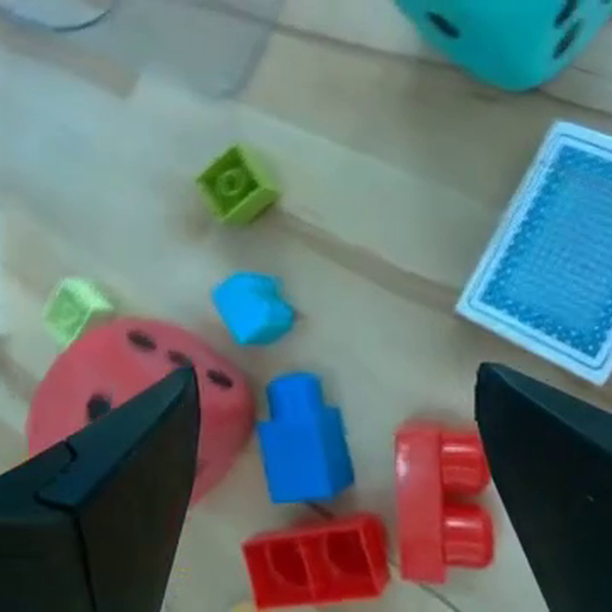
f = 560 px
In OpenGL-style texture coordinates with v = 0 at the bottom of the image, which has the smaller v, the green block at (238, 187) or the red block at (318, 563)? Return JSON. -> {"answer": "the red block"}
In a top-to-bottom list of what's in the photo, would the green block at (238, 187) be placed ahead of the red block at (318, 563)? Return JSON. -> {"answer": "yes"}
